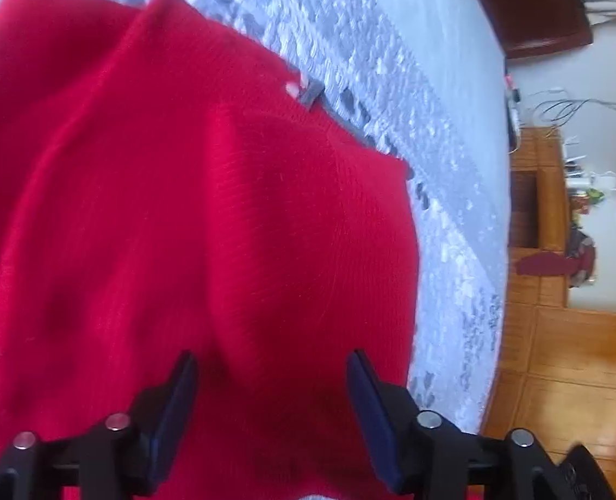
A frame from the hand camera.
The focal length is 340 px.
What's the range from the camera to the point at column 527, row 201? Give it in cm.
161.4 cm
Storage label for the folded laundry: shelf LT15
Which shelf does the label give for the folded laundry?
The label gives shelf LT15.
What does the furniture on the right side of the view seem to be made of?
It seems to be made of wood.
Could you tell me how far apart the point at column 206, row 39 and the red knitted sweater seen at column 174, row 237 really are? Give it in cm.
11.1 cm
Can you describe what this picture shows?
A gripper's dark fingers are over a red ribbed garment lying on a pale patterned cover, with wooden furniture and a light wall in the background.
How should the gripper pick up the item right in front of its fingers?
Pinch a fold gently and lift slowly.
